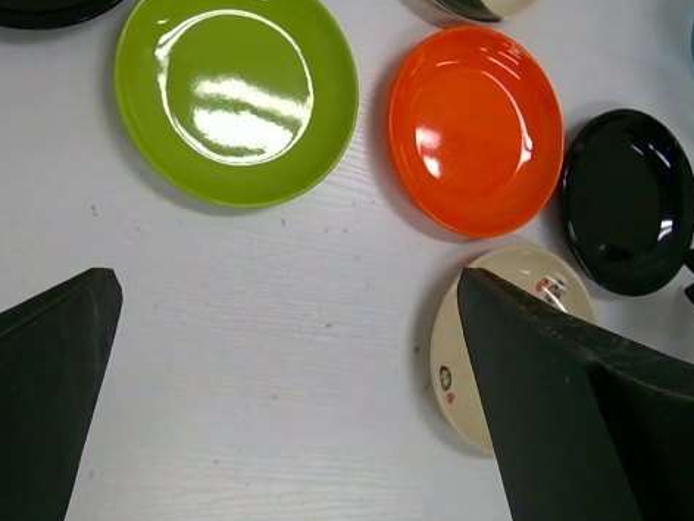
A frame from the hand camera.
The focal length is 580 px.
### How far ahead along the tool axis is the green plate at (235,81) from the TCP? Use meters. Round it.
0.21

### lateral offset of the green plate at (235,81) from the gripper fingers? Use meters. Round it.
left by 0.04

